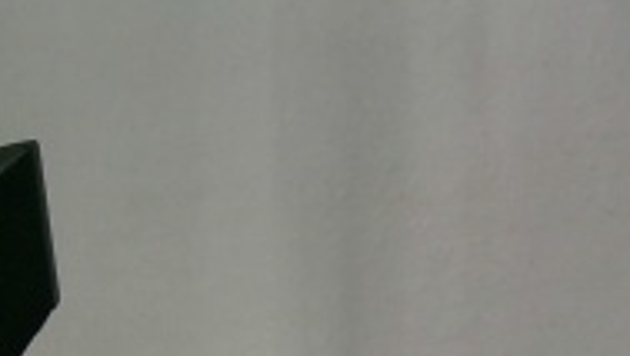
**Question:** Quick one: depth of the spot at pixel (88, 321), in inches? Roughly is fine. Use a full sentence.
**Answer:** The spot at pixel (88, 321) sits 8 inches from the camera.

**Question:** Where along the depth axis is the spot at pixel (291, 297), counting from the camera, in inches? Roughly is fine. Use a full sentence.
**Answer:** The spot at pixel (291, 297) lies at roughly 8 inches from the camera.

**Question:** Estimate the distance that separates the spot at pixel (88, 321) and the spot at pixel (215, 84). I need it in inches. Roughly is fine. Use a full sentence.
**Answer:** The vector from the spot at pixel (88, 321) to the spot at pixel (215, 84) has a length of 3 inches.

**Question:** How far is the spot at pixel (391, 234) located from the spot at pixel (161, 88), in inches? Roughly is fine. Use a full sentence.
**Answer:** The spot at pixel (391, 234) and the spot at pixel (161, 88) are 3 inches apart.

